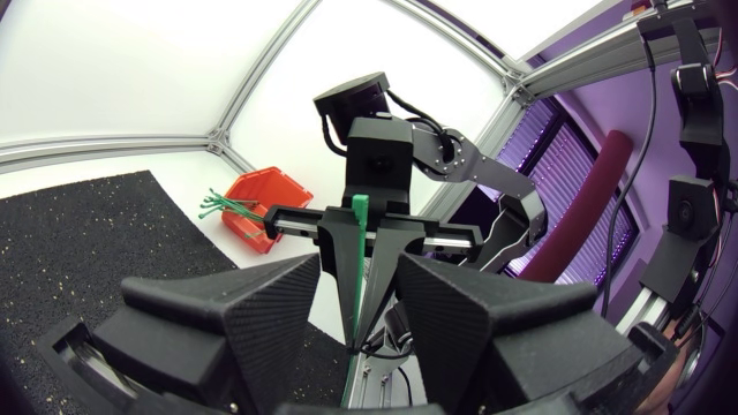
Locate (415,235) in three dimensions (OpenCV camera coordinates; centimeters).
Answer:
(3.6, 3.0, 15.7)

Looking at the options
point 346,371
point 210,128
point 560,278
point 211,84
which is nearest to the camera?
point 346,371

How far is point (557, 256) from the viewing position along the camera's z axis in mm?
1682

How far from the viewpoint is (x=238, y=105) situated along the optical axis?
78.9 centimetres

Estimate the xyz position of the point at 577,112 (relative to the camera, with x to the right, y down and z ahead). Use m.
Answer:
(2.176, -0.750, 1.841)

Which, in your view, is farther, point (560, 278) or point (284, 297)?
point (560, 278)

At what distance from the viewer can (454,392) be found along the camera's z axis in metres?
0.045

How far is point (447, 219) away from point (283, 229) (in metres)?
0.638

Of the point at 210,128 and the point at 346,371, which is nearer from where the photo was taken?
the point at 346,371

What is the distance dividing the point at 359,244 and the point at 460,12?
2.395 ft

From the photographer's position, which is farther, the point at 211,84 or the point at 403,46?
the point at 403,46

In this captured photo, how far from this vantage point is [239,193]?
21.92 inches

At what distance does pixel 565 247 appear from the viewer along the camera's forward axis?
165.5 centimetres

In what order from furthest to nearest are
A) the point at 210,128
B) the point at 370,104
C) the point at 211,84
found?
the point at 210,128 > the point at 211,84 > the point at 370,104

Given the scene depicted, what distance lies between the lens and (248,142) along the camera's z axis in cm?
82.9

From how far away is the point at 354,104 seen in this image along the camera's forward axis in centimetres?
21.4

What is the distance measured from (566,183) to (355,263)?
118.74 inches

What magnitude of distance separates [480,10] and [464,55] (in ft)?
0.618

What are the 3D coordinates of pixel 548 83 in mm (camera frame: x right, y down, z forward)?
(494, -271, 508)

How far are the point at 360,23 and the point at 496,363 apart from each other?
0.884m

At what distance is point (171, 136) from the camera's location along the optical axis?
60.2 centimetres

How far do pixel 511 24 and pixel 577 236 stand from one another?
6.692 feet

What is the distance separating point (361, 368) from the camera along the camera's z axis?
378 mm
